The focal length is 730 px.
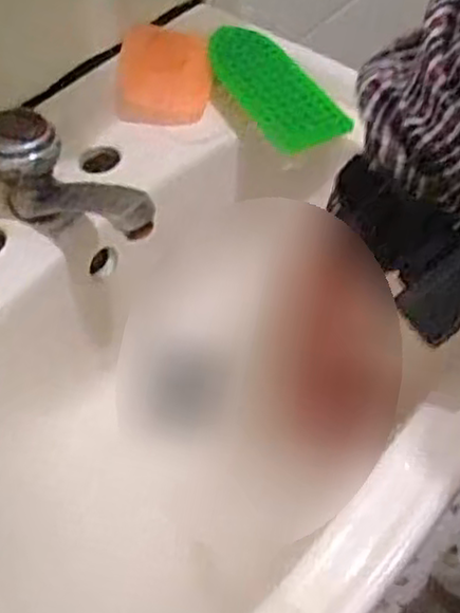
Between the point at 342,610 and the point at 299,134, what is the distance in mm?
312

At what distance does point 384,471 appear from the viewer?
36.6 cm

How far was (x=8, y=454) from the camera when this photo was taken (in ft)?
1.403

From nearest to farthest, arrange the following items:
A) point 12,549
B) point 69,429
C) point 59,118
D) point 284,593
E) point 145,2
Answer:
1. point 284,593
2. point 12,549
3. point 69,429
4. point 59,118
5. point 145,2

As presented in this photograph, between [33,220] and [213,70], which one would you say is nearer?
[33,220]

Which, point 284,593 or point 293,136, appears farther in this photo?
point 293,136

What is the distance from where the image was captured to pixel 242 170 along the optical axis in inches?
21.03

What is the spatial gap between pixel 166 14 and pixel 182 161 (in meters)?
0.141

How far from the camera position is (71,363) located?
477mm

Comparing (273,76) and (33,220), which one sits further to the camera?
(273,76)

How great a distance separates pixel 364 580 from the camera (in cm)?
32.8

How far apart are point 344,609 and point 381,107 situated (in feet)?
0.755

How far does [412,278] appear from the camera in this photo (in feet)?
1.225

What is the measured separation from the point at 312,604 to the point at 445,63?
0.251m

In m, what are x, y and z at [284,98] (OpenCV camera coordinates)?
(0.039, -0.146, 0.520)

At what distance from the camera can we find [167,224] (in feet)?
1.716

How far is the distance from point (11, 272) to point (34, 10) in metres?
0.194

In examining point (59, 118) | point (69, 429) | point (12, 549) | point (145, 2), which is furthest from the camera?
point (145, 2)

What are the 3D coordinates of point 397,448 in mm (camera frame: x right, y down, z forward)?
(87, 74, 371)

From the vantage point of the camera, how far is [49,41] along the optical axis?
0.537 m

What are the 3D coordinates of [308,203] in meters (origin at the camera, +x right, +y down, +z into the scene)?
(0.058, -0.076, 0.541)

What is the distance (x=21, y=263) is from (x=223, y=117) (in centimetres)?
18.6

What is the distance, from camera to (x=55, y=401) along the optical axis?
46.3cm
